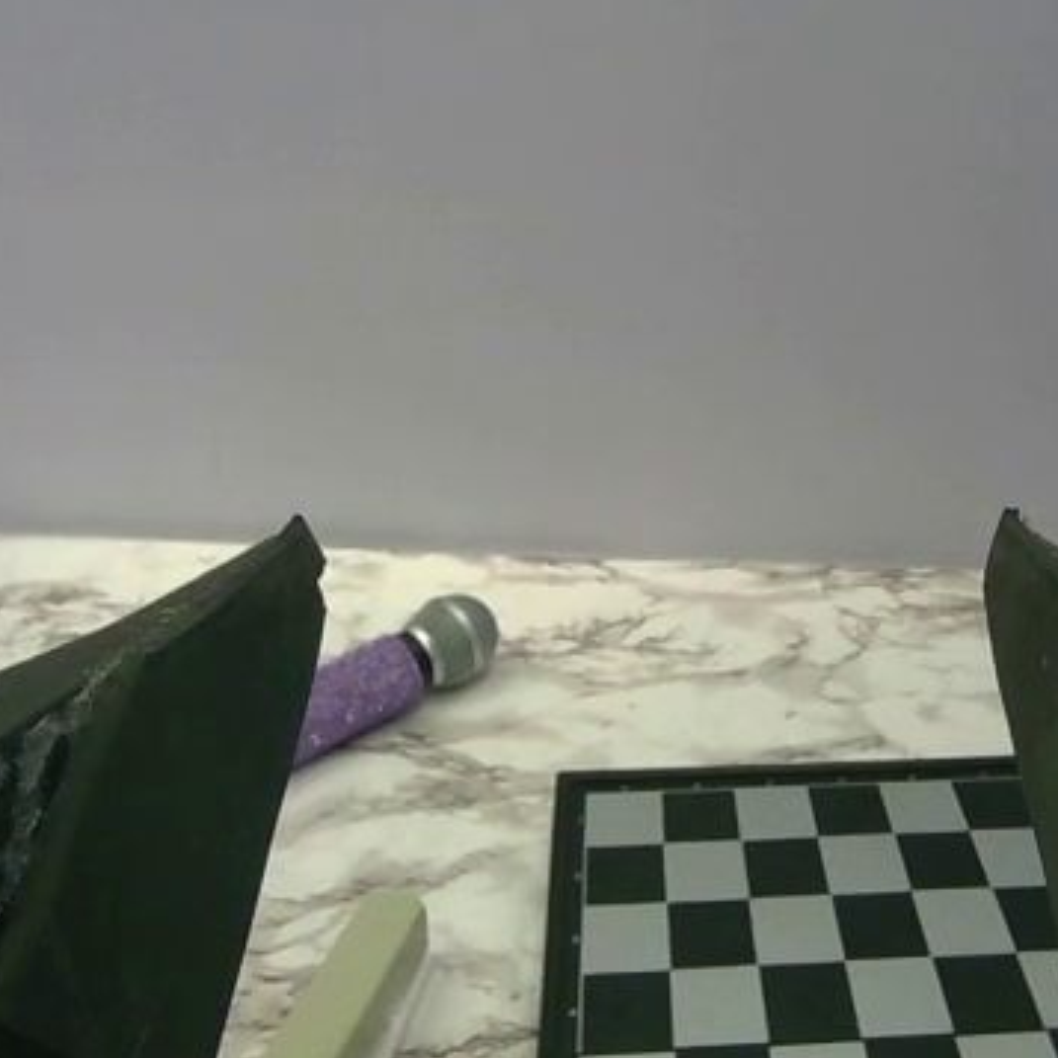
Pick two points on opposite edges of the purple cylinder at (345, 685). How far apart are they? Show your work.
True size ≈ 4.1 cm
Edge pixels: (332, 659), (366, 728)
Apparent size = √((366 − 332)² + (728 − 659)²) = 77 px
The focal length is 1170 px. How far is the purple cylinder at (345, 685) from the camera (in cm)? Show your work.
Depth = focal length × true size / apparent size = 1170 × 4.1 / 77 = 62.3 cm
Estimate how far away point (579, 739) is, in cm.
63.3
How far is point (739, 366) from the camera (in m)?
0.765
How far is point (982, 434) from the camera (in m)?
0.777
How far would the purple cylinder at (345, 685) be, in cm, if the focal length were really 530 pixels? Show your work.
Depth = focal length × true size / apparent size = 530 × 4.1 / 77 = 28.2 cm
